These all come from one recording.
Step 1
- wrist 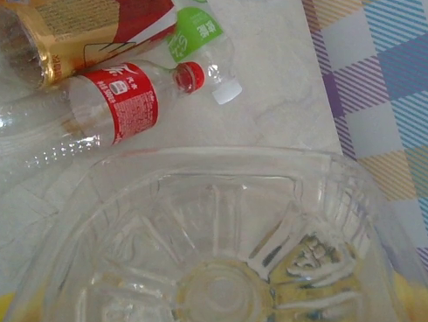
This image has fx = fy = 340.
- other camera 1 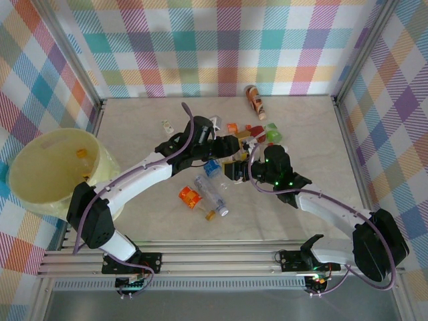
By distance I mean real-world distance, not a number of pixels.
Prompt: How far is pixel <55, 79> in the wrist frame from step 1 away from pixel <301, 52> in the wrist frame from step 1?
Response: That's roughly 42.8cm.

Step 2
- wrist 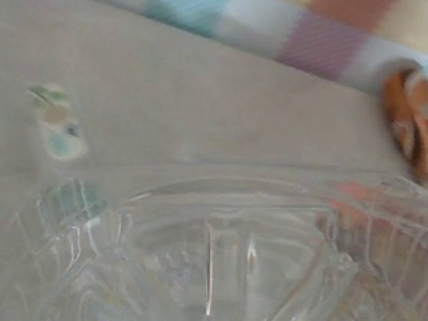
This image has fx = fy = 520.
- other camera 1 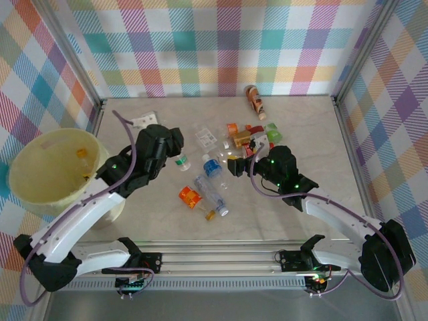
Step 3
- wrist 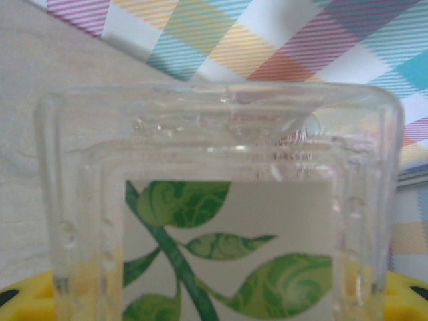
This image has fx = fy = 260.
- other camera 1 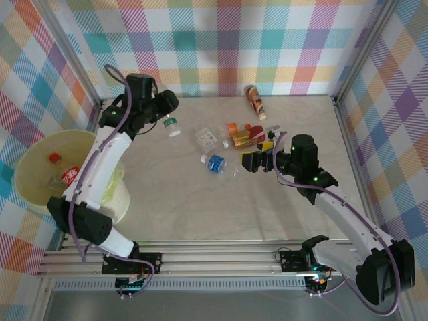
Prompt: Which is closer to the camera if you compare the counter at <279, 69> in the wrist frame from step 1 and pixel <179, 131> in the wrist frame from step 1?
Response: Pixel <179, 131> in the wrist frame from step 1 is nearer the lens.

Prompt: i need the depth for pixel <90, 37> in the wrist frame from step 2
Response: Its depth is about 57.1cm.

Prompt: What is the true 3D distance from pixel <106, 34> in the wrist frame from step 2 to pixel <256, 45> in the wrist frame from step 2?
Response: Best guess: 18.6cm.

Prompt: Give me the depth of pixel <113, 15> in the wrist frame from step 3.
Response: The camera is 42.1cm from pixel <113, 15> in the wrist frame from step 3.

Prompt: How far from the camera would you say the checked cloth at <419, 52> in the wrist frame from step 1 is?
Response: Approximately 54.9cm.

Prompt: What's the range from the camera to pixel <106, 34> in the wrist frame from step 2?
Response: That's 58.0cm.

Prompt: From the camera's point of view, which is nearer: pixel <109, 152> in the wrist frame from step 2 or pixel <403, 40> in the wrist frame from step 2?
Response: Pixel <109, 152> in the wrist frame from step 2, I think.

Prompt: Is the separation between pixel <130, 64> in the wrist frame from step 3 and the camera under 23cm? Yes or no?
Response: no

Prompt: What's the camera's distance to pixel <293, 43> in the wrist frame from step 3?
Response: I'd estimate 42.3cm.

